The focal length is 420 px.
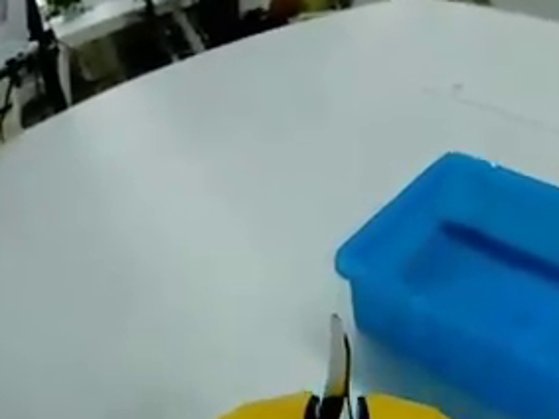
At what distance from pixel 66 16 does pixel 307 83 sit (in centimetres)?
274.0

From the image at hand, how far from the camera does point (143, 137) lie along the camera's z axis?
0.469 meters

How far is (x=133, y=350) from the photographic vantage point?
22.9cm

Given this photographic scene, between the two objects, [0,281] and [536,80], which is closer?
[0,281]

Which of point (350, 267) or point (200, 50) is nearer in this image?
point (350, 267)

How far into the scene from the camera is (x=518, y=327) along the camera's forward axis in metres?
0.194

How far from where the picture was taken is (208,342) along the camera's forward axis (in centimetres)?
22.7

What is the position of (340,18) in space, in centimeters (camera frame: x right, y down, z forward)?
(12.4, -41.2, 82.8)

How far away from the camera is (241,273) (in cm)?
26.9

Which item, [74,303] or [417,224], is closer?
[417,224]

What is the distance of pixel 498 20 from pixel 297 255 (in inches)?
30.27

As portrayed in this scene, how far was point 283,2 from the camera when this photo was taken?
176.3cm

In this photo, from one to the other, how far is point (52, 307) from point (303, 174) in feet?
0.747

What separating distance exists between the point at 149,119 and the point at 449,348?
45.8cm

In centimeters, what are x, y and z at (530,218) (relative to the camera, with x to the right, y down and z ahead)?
(15.0, 0.7, 21.8)

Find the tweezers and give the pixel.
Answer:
(332,394)

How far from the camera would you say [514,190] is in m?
0.220

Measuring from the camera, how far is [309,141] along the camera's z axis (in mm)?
396
